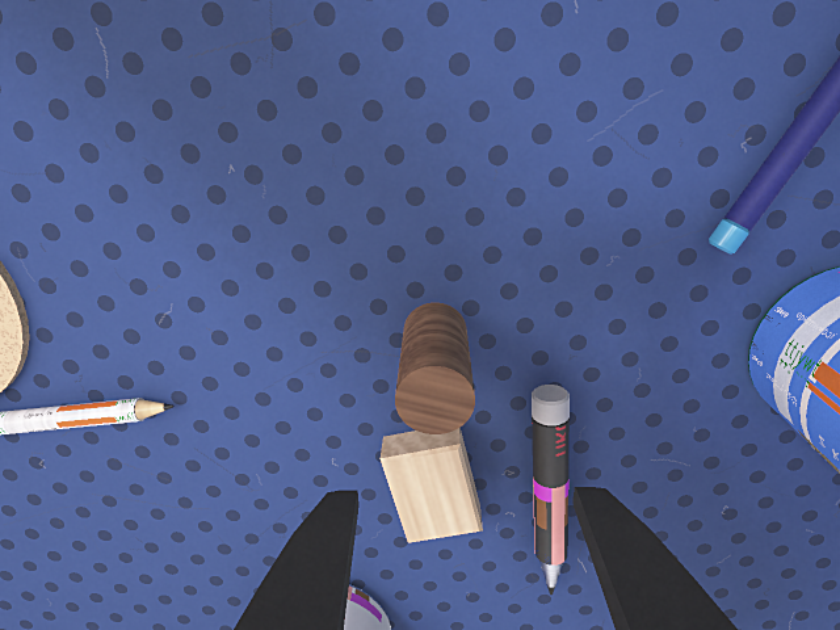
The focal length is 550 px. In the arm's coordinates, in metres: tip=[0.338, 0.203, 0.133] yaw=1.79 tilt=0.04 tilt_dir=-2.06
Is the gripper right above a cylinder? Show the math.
Cylinder: at (435, 370)
Going straight down, the gripper lands at: (458, 390)
Offset right in the picture ~ -0.008 m
Offset up in the picture ~ 0.007 m
Picture right, in the arm's axes = (cos(yaw), sin(yaw)) = (cos(1.79), sin(1.79)) = (-0.217, 0.976)
Picture up, in the arm's axes = (-sin(yaw), cos(yaw)) = (-0.976, -0.217)
Move = offset right * picture right + offset up * picture up = -0.008 * (-0.217, 0.976) + 0.007 * (-0.976, -0.217) = (-0.005, -0.009) m
New position = tip + move = (0.338, 0.203) + (-0.005, -0.009) = (0.333, 0.194) m
Length of the move = sqrt((-0.005)**2 + (-0.009)**2) = 0.010 m
Lined up (within 0.02 m)? 0.010 < 0.02, so yes
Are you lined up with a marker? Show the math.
Marker: at (550, 478)
Going straight down, the gripper lands at: (458, 390)
Offset right in the picture ~ 0.040 m
Offset up in the picture ~ -0.064 m
Picture right, in the arm's axes = (cos(yaw), sin(yaw)) = (cos(1.79), sin(1.79)) = (-0.217, 0.976)
Picture up, in the arm's axes = (-sin(yaw), cos(yaw)) = (-0.976, -0.217)
Move = offset right * picture right + offset up * picture up = 0.040 * (-0.217, 0.976) + (-0.064) * (-0.976, -0.217) = (0.054, 0.053) m
New position = tip + move = (0.338, 0.203) + (0.054, 0.053) = (0.392, 0.256) m
Length of the move = sqrt(0.054**2 + 0.053**2) = 0.076 m
Lined up (within 0.02 m)? 0.076 >= 0.02, so no
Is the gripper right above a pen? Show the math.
Pen: at (780, 163)
Going straight down, the gripper lands at: (458, 390)
Offset right in the picture ~ 0.107 m
Offset up in the picture ~ 0.061 m
Picture right, in the arm's axes = (cos(yaw), sin(yaw)) = (cos(1.79), sin(1.79)) = (-0.217, 0.976)
Picture up, in the arm's axes = (-sin(yaw), cos(yaw)) = (-0.976, -0.217)
Move = offset right * picture right + offset up * picture up = 0.107 * (-0.217, 0.976) + 0.061 * (-0.976, -0.217) = (-0.083, 0.091) m
New position = tip + move = (0.338, 0.203) + (-0.083, 0.091) = (0.255, 0.294) m
Length of the move = sqrt((-0.083)**2 + 0.091**2) = 0.123 m
Lined up (within 0.02 m)? 0.123 >= 0.02, so no
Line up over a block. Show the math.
Block: at (431, 484)
Going straight down, the gripper lands at: (458, 390)
Offset right in the picture ~ -0.009 m
Offset up in the picture ~ -0.066 m
Picture right, in the arm's axes = (cos(yaw), sin(yaw)) = (cos(1.79), sin(1.79)) = (-0.217, 0.976)
Picture up, in the arm's axes = (-sin(yaw), cos(yaw)) = (-0.976, -0.217)
Move = offset right * picture right + offset up * picture up = -0.009 * (-0.217, 0.976) + (-0.066) * (-0.976, -0.217) = (0.066, 0.006) m
New position = tip + move = (0.338, 0.203) + (0.066, 0.006) = (0.404, 0.209) m
Length of the move = sqrt(0.066**2 + 0.006**2) = 0.066 m
Lined up already (within 0.02 m)? 0.066 >= 0.02, so no
